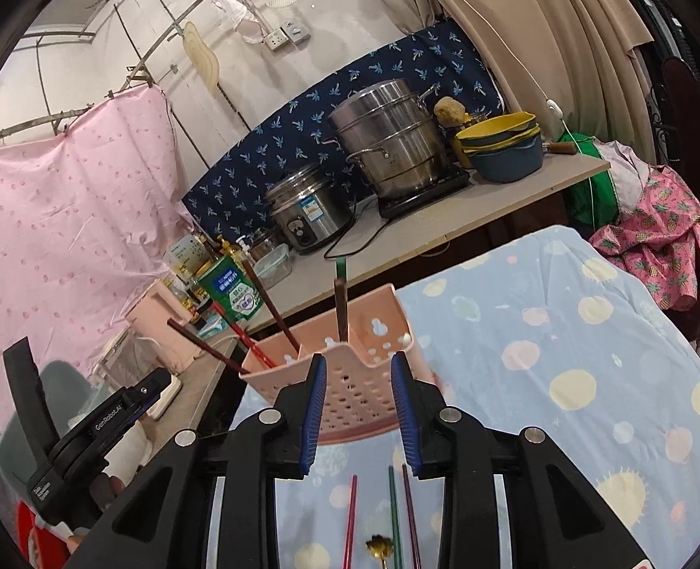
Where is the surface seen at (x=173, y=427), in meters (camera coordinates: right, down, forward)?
(-0.389, 0.307, 0.473)

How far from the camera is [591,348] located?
22.4cm

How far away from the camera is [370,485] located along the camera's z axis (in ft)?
0.822

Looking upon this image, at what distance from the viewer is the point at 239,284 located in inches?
30.26

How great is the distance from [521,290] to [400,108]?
55.7 cm

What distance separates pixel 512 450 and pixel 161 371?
25.3 cm

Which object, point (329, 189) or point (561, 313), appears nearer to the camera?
point (561, 313)

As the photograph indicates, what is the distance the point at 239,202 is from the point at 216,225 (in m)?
0.181

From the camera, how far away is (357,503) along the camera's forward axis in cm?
23.7

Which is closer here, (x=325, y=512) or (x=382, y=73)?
(x=325, y=512)

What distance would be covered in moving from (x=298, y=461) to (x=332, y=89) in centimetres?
114.6

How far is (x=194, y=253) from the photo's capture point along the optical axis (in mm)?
1159

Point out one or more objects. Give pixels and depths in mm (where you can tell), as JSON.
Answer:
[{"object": "red chopstick", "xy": [350, 525], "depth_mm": 215}, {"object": "holder", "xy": [351, 387], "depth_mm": 274}, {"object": "gold spoon", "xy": [379, 550]}]

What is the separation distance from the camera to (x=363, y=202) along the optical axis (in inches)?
45.68

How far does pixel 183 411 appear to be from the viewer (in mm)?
508

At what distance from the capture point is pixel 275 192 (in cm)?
85.5

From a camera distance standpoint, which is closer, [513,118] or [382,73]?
[513,118]

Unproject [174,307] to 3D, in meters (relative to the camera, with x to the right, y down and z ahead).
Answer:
(-0.483, 0.061, 0.672)
